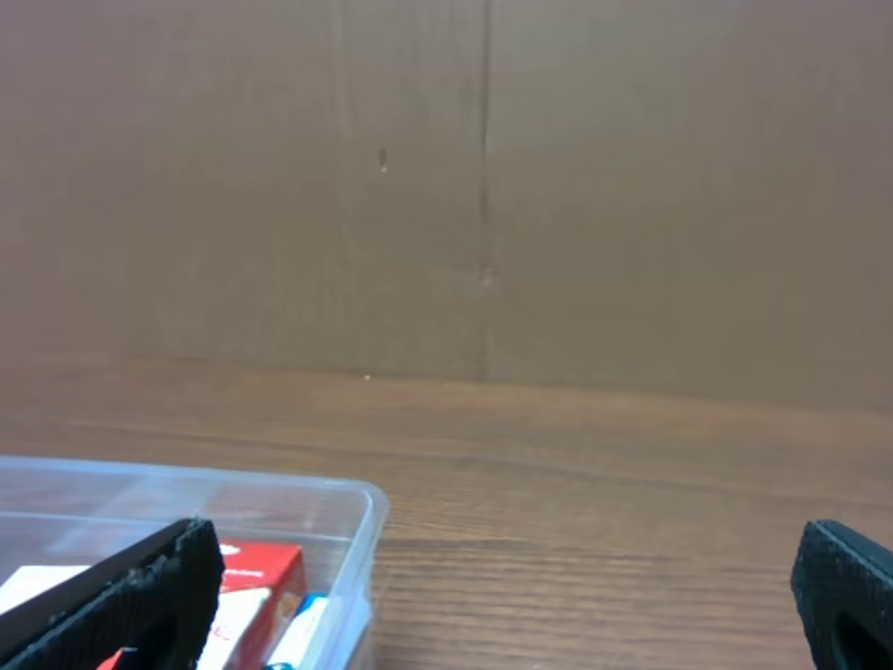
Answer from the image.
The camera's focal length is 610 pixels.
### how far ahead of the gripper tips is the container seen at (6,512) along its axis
It's 18.2 centimetres.

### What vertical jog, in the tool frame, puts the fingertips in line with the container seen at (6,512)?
It's 15.3 centimetres down in the gripper's frame.

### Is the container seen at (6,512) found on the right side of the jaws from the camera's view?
no

